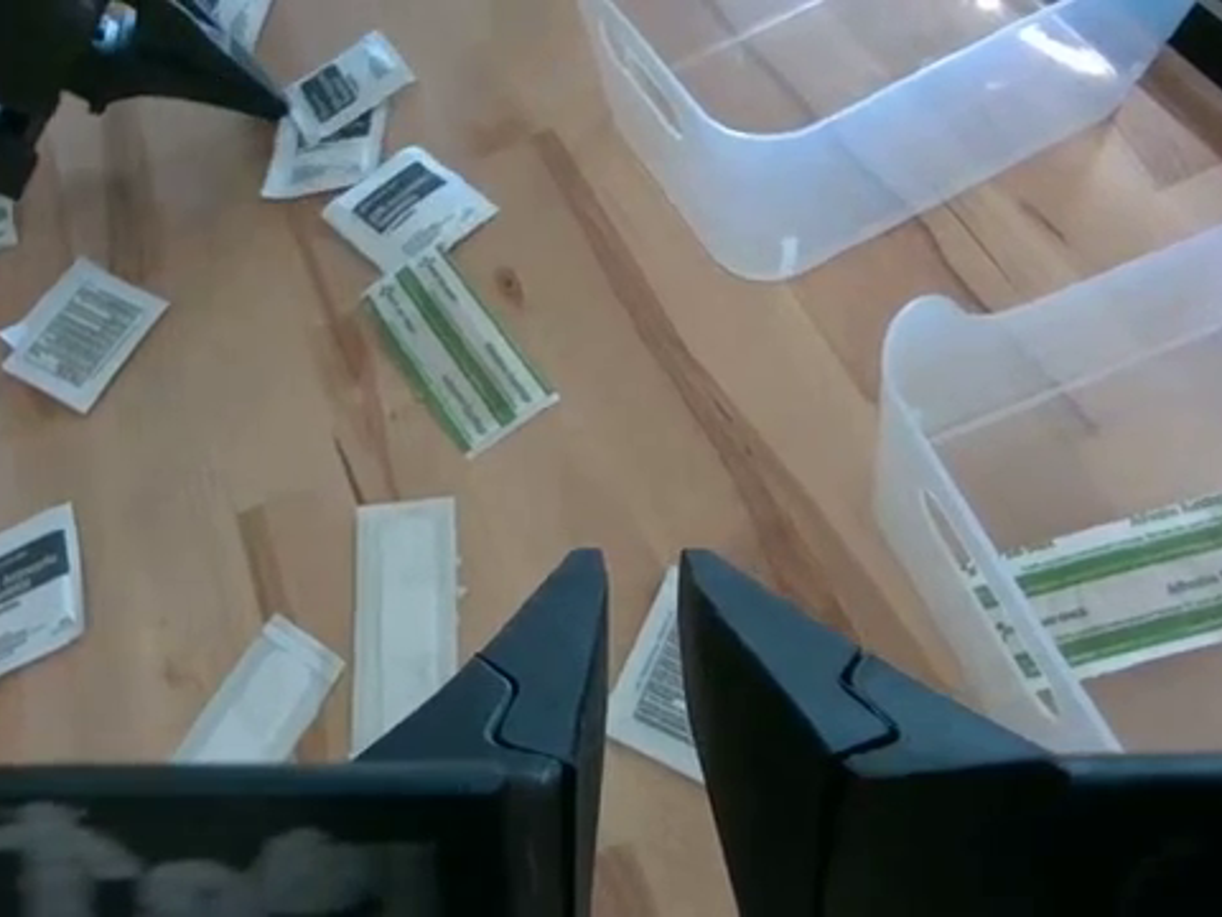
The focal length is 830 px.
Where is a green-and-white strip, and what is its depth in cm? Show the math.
Position in the image: (484, 390)
Edge pixels: (413, 380), (495, 320)
Apparent size = √((495 - 413)² + (380 - 320)²) = 102 px
True size ≈ 3.9 cm
Distance = focal length · true size / apparent size = 830 · 3.9 / 102 = 31.7 cm
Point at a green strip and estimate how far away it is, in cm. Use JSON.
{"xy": [416, 291], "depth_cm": 33.0}
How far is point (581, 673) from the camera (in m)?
0.072
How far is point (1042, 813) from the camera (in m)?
0.040
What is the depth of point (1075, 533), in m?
0.245
